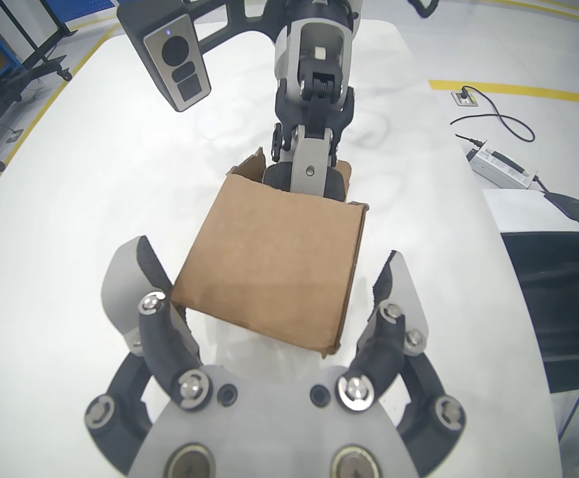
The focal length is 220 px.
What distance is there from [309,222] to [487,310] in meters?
0.17

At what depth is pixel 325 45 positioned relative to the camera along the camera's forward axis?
0.418 ft

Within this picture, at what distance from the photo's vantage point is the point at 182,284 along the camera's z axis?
104 mm

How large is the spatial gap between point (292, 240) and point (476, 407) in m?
0.18

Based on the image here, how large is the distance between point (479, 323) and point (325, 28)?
0.777 feet

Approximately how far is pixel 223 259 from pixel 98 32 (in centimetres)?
355.4

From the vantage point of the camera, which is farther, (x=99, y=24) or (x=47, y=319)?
(x=99, y=24)

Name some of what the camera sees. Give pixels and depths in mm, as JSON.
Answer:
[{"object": "grey power brick", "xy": [496, 165], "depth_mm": 851}]

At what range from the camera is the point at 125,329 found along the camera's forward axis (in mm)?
80

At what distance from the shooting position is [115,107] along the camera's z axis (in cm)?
30.4

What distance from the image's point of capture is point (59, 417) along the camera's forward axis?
14.4 centimetres

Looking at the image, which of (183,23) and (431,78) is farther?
(431,78)

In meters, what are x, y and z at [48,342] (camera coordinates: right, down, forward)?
(-0.195, 0.085, 0.169)

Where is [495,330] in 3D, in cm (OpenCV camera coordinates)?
(17.3, 6.9, 15.9)

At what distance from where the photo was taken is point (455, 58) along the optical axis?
130.9cm

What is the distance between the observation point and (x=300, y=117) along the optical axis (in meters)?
0.13

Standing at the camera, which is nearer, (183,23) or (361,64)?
(183,23)

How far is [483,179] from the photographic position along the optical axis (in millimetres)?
906
